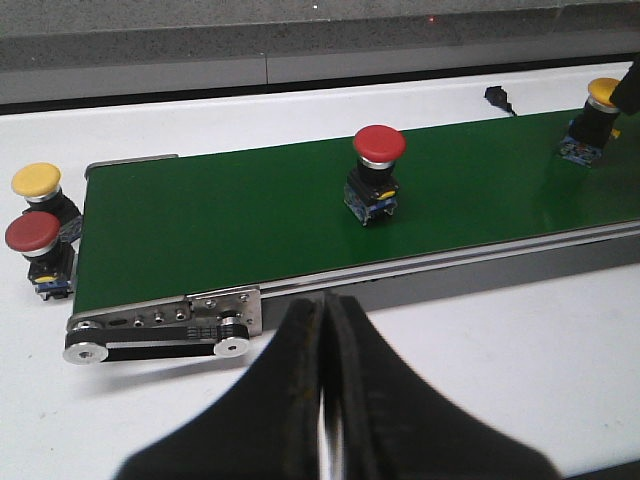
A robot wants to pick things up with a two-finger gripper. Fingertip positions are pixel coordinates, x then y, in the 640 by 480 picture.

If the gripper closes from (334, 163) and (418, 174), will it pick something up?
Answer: Yes

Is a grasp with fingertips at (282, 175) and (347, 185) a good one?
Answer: No

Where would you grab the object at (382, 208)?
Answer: [[342, 182], [406, 160]]

